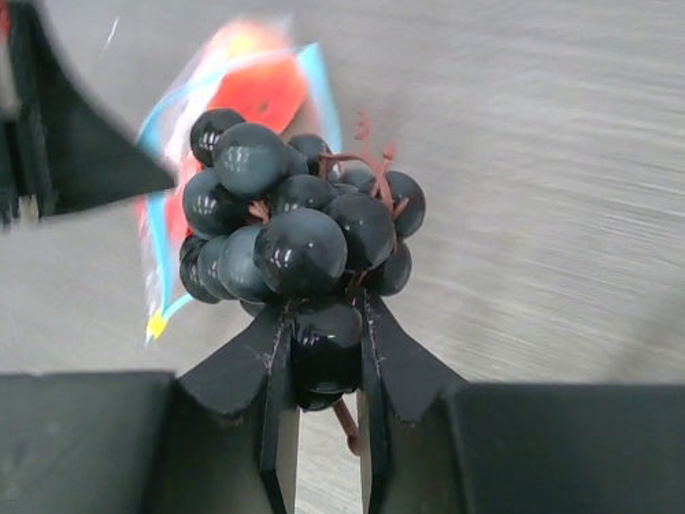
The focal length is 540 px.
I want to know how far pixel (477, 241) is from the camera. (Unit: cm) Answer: 36.2 cm
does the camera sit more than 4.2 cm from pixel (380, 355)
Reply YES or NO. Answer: YES
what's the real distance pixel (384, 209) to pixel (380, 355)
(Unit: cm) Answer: 5.2 cm
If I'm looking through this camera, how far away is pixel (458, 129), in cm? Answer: 38.5 cm
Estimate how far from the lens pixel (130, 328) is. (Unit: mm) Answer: 429 mm
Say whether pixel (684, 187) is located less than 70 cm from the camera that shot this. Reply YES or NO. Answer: YES
